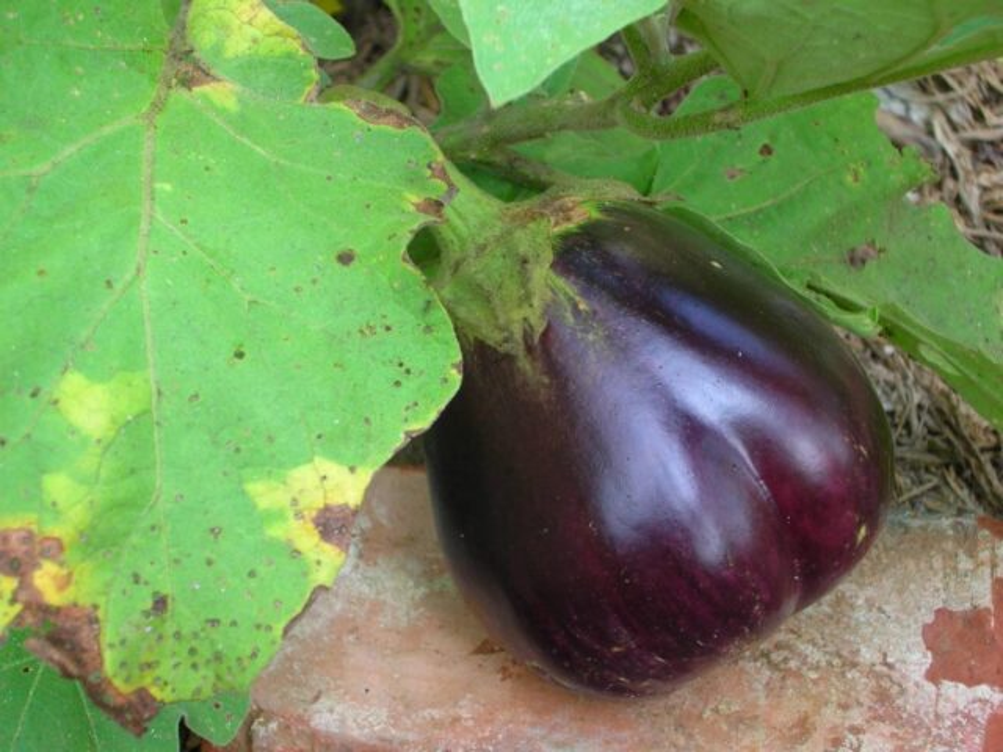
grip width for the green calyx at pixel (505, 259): 4.5 centimetres
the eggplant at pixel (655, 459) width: 10.5 centimetres
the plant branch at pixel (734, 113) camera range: 52.4 centimetres
